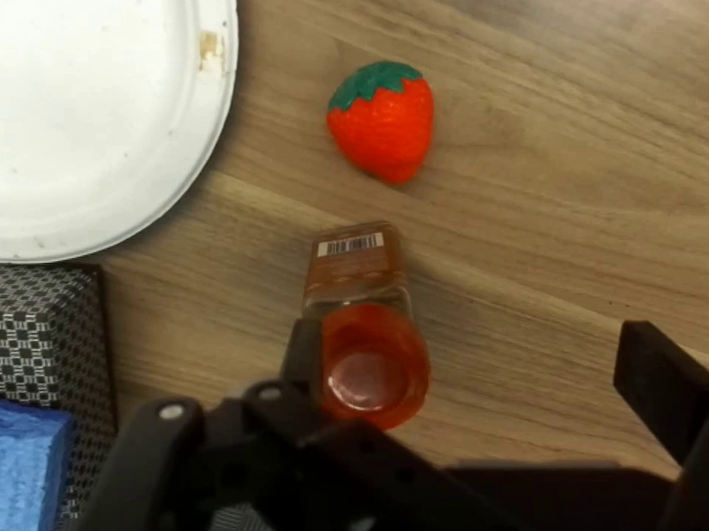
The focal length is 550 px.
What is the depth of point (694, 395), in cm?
12.5
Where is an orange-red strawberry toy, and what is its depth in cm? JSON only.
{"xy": [387, 125], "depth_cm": 21.6}
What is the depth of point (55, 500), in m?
0.241
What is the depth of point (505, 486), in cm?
9.2
